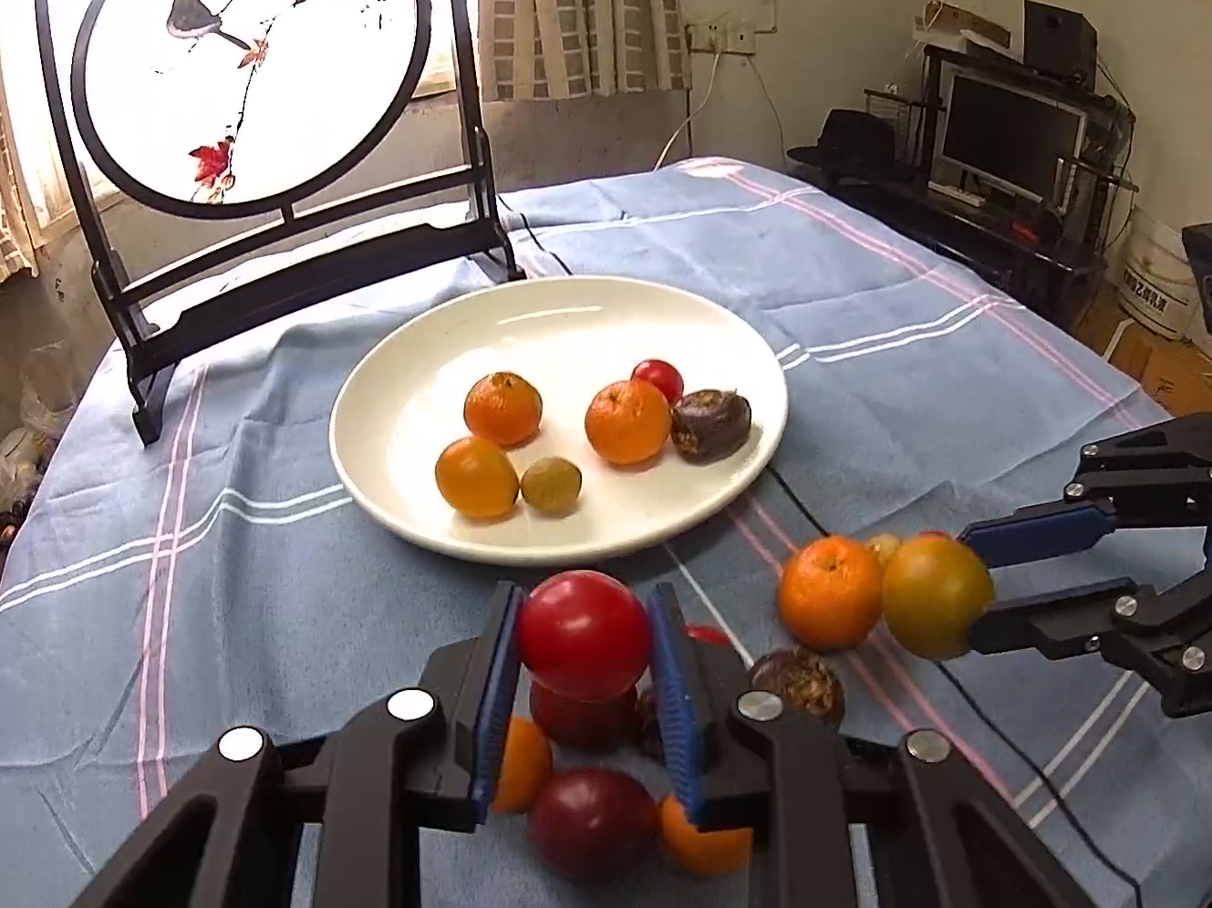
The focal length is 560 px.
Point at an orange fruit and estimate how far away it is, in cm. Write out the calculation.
Location: (628, 419)
Endpoints: (585, 422), (670, 422)
Apparent size = 670 − 585 = 85 px
Physical size ≈ 4.2 cm
Distance = focal length × physical size ÷ apparent size = 560 × 4.2 ÷ 85 = 27.7 cm
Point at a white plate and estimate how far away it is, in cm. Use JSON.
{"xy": [578, 333], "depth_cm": 38.8}
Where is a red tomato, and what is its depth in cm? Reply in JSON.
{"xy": [583, 634], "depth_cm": 10.2}
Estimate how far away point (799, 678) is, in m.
0.171
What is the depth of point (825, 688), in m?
0.167
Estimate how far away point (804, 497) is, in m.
0.271
